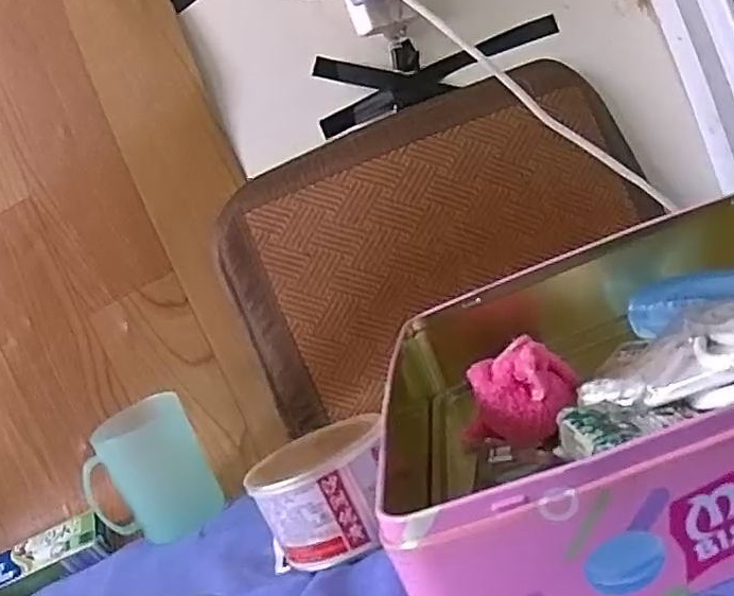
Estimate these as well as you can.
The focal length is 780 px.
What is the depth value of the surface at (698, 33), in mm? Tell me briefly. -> In camera coordinates, the surface at (698, 33) has a depth of 648 millimeters.
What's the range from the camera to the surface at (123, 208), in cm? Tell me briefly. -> The surface at (123, 208) sits 66.4 centimeters from the camera.
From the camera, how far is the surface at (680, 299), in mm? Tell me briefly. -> The camera is separated from the surface at (680, 299) by 471 millimeters.
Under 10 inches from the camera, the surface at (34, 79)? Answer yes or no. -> no
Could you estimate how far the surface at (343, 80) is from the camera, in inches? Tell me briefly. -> Looking through the camera, the surface at (343, 80) is about 26.6 inches away.
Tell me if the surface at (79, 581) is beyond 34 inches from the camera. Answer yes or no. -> no
